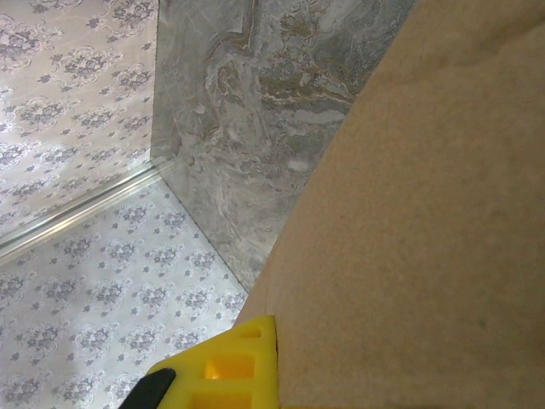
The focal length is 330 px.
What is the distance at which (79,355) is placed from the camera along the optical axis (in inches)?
24.23

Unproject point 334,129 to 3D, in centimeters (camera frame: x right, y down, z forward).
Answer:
(5.3, -6.6, 28.9)

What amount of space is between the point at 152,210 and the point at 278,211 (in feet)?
1.39

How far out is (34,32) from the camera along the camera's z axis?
1.060 feet

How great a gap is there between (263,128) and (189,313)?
1.631 ft

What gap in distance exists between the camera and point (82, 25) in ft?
1.15

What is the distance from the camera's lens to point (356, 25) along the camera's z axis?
224mm

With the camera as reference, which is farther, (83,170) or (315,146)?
(83,170)

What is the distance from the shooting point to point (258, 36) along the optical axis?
0.30 metres

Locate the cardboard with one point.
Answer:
(426, 214)

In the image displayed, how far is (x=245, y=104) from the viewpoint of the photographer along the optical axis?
14.47 inches

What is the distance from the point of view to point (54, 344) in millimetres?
607

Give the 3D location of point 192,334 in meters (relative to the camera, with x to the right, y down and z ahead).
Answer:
(-0.172, 0.273, 0.697)

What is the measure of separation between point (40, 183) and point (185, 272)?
32.6 cm

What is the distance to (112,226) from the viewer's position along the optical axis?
714mm

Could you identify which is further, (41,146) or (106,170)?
(106,170)

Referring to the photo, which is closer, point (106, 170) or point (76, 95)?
point (76, 95)

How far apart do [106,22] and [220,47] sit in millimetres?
137
